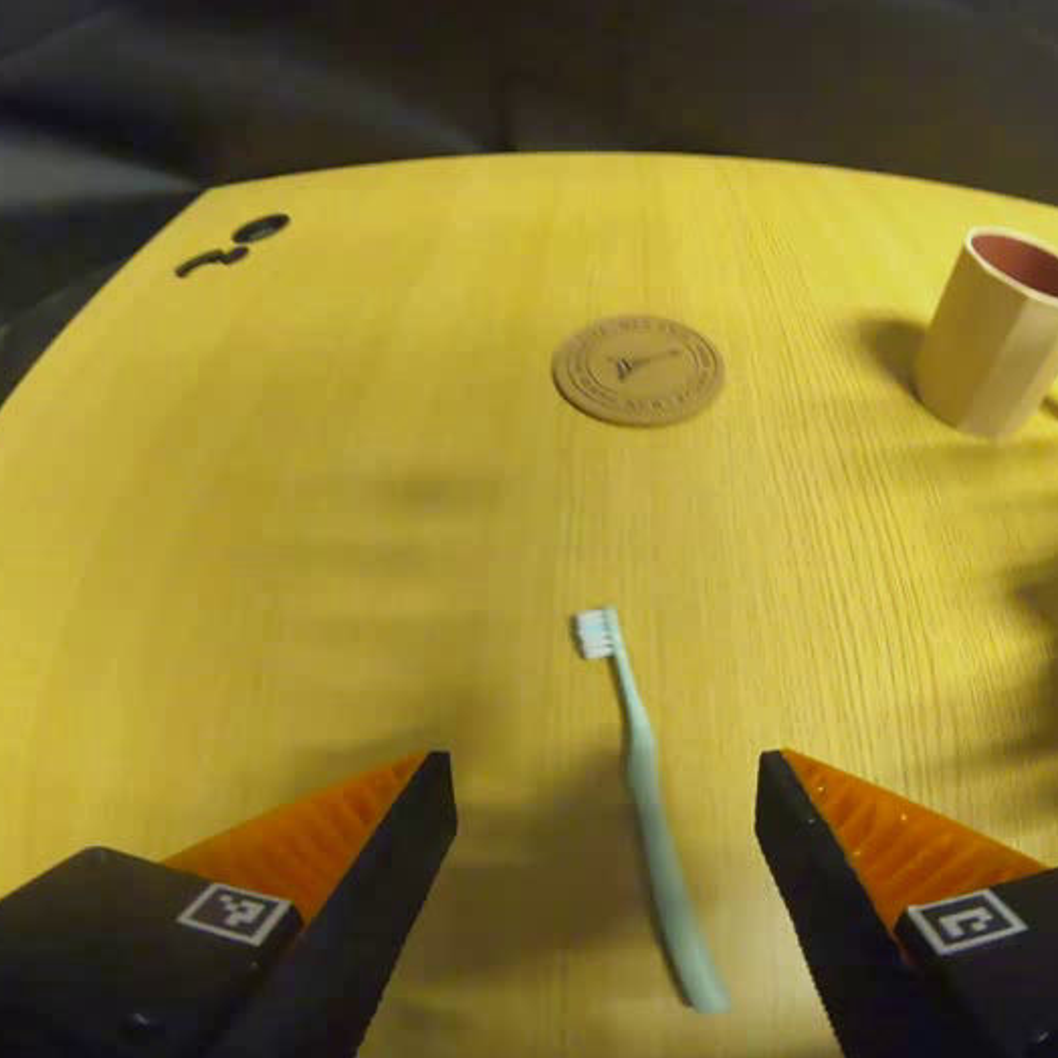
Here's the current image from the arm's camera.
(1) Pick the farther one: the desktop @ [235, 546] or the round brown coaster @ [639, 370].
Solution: the round brown coaster
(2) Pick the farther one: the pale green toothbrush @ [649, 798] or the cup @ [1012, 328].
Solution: the cup
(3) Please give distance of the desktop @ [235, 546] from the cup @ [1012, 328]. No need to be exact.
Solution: 0.41 meters
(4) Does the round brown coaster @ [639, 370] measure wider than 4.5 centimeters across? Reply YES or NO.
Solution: YES
